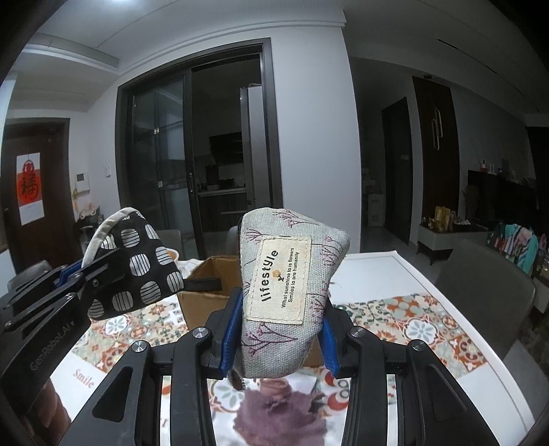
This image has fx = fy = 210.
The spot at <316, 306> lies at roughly 95 millimetres from the camera.
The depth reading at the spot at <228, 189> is 3480 millimetres.
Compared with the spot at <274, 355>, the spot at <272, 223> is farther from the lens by 40 millimetres.
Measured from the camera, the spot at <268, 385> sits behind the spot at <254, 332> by 164 millimetres.
